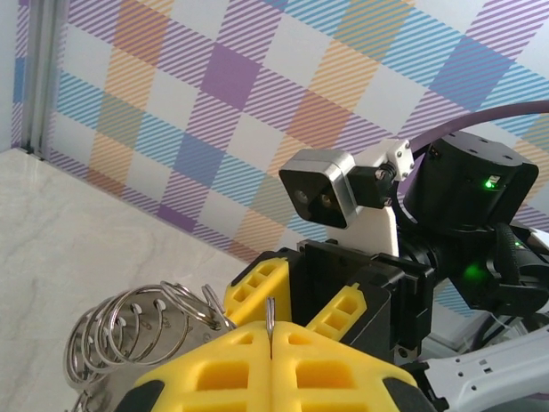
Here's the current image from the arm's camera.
### I'm trying to figure out if the point at (x=103, y=13) or the point at (x=448, y=352) is closer to the camera. Which?
1: the point at (x=103, y=13)
2: the point at (x=448, y=352)
1

### For the point at (x=30, y=378) and the point at (x=438, y=18), which is farther from the camera?
1: the point at (x=30, y=378)
2: the point at (x=438, y=18)
2

### Is it the point at (x=52, y=216) or the point at (x=343, y=270) that's closer to the camera?
1: the point at (x=52, y=216)
2: the point at (x=343, y=270)
2

### Give the depth of the point at (x=213, y=346) relative to the camera.
1: 1.6 centimeters
2: 3.5 centimeters
3: 7.6 centimeters
4: 0.7 centimeters
3

### Distance of the point at (x=30, y=378) relative to the point at (x=438, y=18)?
1: 142.8 centimeters
2: 71.6 centimeters
2

